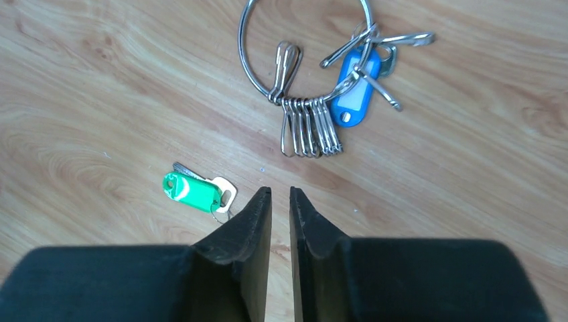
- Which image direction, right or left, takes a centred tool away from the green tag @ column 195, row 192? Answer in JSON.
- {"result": "right"}
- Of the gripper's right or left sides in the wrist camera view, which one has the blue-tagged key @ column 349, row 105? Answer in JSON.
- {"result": "right"}
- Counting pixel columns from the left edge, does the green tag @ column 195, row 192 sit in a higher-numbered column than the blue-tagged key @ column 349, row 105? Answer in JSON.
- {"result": "no"}
